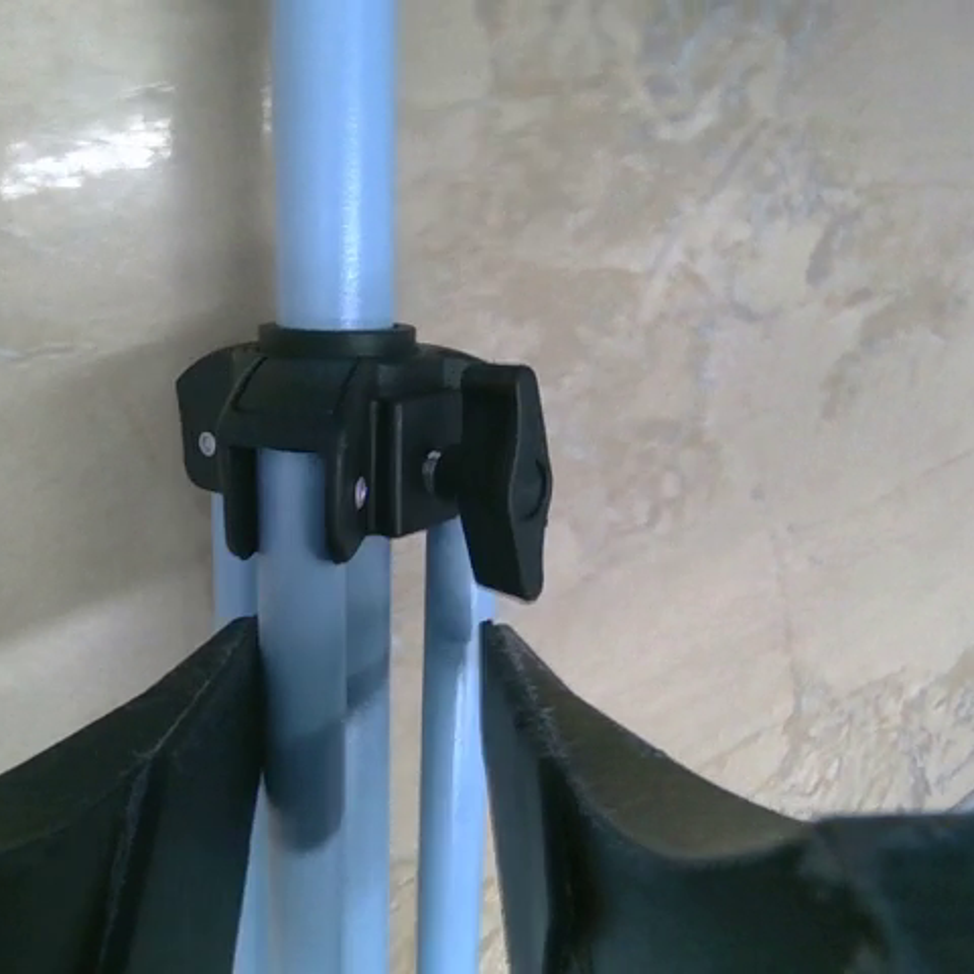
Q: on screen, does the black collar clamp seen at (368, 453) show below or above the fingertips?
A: Above.
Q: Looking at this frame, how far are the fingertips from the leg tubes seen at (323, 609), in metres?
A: 0.023 metres.
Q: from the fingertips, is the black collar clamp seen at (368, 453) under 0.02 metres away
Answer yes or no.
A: No.
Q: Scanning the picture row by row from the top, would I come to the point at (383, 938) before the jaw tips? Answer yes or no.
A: No.
